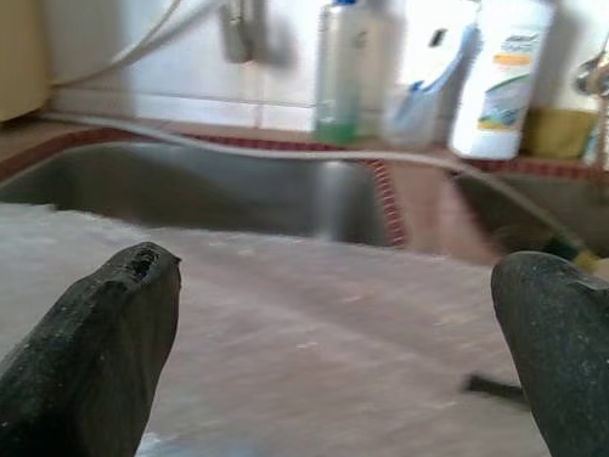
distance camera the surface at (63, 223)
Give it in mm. 330
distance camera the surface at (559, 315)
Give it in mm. 78
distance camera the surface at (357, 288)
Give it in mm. 292
